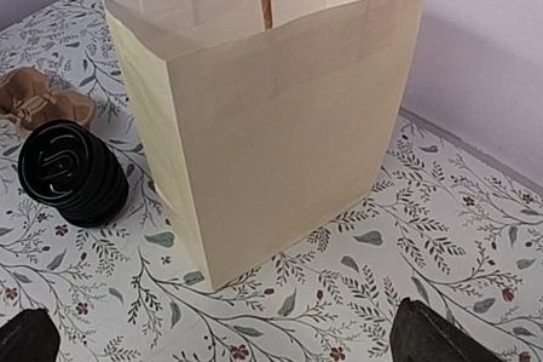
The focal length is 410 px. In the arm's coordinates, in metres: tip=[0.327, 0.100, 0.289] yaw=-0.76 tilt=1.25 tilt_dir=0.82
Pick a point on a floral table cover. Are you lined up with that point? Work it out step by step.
Floral table cover: at (290, 340)
Spot straight below the gripper: below the picture
Gap right in the picture ~ 0.052 m
Gap up in the picture ~ 0.077 m
Picture right, in the arm's axes = (cos(yaw), sin(yaw)) = (cos(-0.76), sin(-0.76)) = (0.725, -0.689)
Picture up, in the arm's axes = (-sin(yaw), cos(yaw)) = (0.689, 0.725)
Move = gap right * picture right + gap up * picture up = 0.052 * (0.725, -0.689) + 0.077 * (0.689, 0.725) = (0.091, 0.020) m
Target = tip + move = (0.327, 0.100) + (0.091, 0.020) = (0.418, 0.120) m
Length of the move = sqrt(0.091**2 + 0.020**2) = 0.093 m
Lined up (within 0.02 m)? 0.093 >= 0.02, so no
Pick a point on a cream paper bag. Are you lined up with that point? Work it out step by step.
Cream paper bag: at (266, 68)
Spot straight below the gripper: below the picture
Gap right in the picture ~ 0.028 m
Gap up in the picture ~ 0.159 m
Picture right, in the arm's axes = (cos(yaw), sin(yaw)) = (cos(-0.76), sin(-0.76)) = (0.725, -0.689)
Picture up, in the arm's axes = (-sin(yaw), cos(yaw)) = (0.689, 0.725)
Move = gap right * picture right + gap up * picture up = 0.028 * (0.725, -0.689) + 0.159 * (0.689, 0.725) = (0.130, 0.096) m
Target = tip + move = (0.327, 0.100) + (0.130, 0.096) = (0.457, 0.196) m
Length of the move = sqrt(0.130**2 + 0.096**2) = 0.162 m
Lined up (within 0.02 m)? 0.162 >= 0.02, so no
